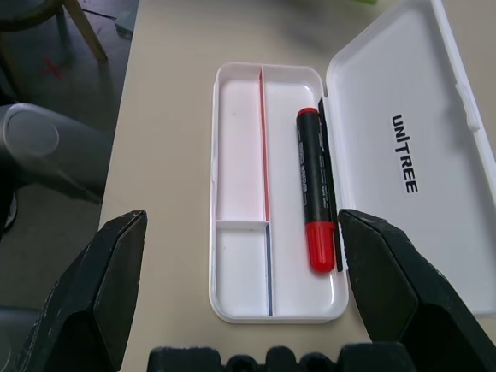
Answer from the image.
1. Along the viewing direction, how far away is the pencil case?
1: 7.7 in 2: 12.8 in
1
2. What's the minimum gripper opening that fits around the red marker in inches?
0.7 in
